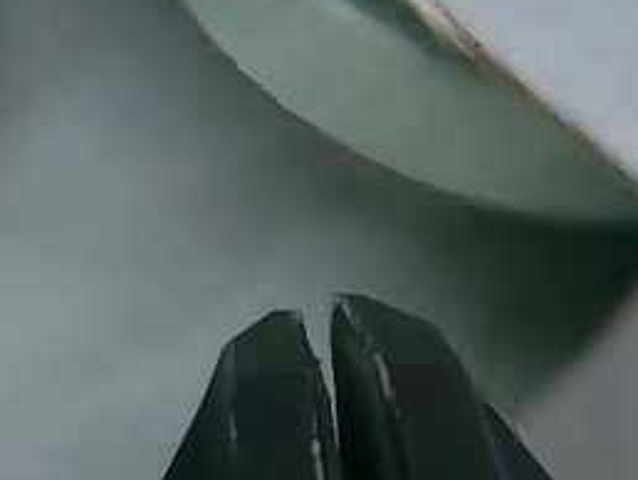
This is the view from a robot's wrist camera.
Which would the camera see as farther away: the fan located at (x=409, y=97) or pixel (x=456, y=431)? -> The fan located at (x=409, y=97)
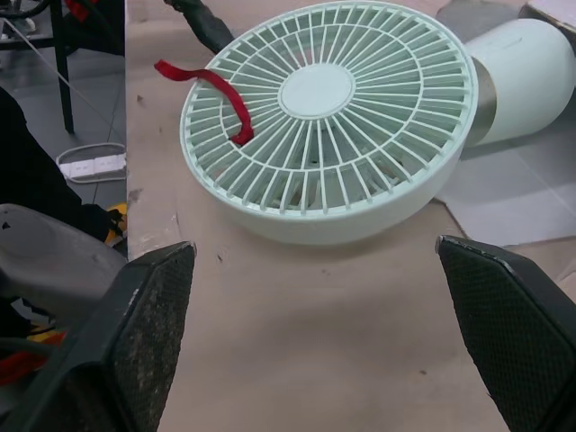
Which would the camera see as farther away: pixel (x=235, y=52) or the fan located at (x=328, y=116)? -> Pixel (x=235, y=52)
